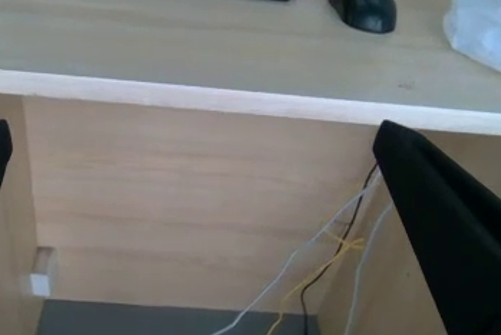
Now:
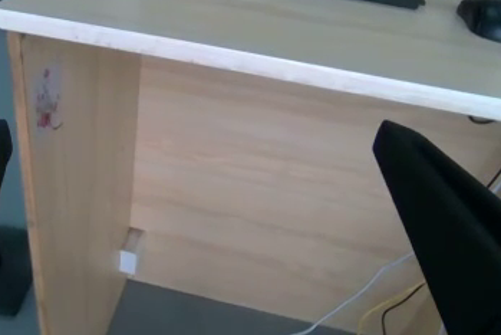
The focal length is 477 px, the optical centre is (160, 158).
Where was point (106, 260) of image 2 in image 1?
[14, 289]
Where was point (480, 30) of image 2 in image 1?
[351, 21]
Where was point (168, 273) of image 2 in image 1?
[87, 287]
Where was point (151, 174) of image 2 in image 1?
[51, 190]
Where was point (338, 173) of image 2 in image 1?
[241, 164]
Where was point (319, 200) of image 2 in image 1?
[227, 193]
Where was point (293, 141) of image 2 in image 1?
[193, 138]
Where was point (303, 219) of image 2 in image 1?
[214, 213]
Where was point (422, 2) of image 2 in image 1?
out of view
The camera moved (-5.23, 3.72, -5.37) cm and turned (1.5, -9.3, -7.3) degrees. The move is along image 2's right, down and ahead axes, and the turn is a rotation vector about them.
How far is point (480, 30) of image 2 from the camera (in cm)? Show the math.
Match in image 1: (351, 21)
Lens distortion: small
Without the rotation = (351, 21) rotated by (-1.5, 9.3, 7.3) degrees = (463, 56)
Parallax in y = 56 - 30 = 26 px
Pixels from centre = 56 - 158 = -102 px
Depth = (focal length * move down - pixels from centre * move ahead) / parallax = (477 * 3.72 - (-102) * (-5.37)) / 26 = (1774.44 - 547.74) / 26 = 1226.7 / 26 = 47.2 cm
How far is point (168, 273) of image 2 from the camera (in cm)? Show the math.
Match in image 1: (87, 287)
Lens distortion: small
Without the rotation = (87, 287) rotated by (-1.5, 9.3, 7.3) degrees = (148, 293)
Parallax in x = 148 - 168 = -20 px
Pixels from centre = 148 - 160 = -12 px
Depth = (focal length * move right - pixels from centre * move ahead) / parallax = (477 * (-5.23) - (-12) * (-5.37)) / (-20) = (-2494.71 - 64.44) / (-20) = -2559.15 / (-20) = 128.0 cm
